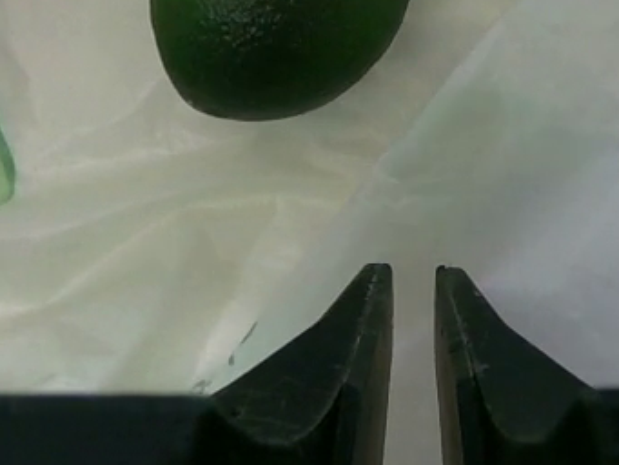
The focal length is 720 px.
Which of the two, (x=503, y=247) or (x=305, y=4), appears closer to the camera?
(x=305, y=4)

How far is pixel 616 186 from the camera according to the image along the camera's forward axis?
0.190 m

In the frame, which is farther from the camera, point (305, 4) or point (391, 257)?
point (391, 257)

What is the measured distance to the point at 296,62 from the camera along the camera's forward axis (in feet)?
0.483

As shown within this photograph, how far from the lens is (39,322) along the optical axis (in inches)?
7.78

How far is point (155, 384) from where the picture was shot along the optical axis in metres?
0.197

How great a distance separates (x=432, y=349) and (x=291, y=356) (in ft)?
0.336

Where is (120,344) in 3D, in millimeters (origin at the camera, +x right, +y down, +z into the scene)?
(-48, 29, 197)

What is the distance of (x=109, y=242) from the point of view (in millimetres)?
196

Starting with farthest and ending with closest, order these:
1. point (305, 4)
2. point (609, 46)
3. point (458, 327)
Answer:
point (609, 46), point (305, 4), point (458, 327)

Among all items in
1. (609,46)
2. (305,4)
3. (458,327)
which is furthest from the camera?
(609,46)

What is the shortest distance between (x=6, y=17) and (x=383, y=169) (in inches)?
4.21

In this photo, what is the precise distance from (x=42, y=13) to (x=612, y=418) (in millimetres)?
196

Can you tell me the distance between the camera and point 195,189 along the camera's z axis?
19.5cm

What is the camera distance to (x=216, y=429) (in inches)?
1.58

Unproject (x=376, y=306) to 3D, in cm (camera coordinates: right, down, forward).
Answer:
(1.1, 1.2, 12.0)

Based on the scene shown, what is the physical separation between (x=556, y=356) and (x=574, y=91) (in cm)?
7.3

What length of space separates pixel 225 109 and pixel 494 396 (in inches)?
3.91

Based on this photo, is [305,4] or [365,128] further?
[365,128]

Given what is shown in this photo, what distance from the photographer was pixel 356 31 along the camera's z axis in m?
0.149

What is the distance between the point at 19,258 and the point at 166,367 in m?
0.047

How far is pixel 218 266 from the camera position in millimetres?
197

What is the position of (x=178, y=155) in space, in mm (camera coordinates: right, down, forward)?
(-34, -21, 194)
